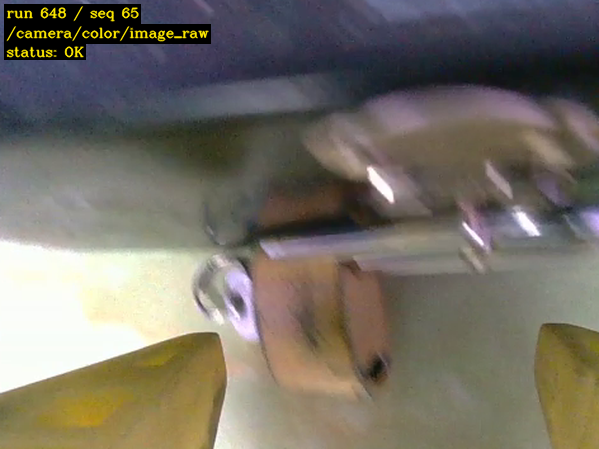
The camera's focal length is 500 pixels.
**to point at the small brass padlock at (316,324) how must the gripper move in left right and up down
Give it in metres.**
left: 0.012 m and up: 0.007 m

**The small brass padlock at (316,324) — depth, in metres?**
0.091 m

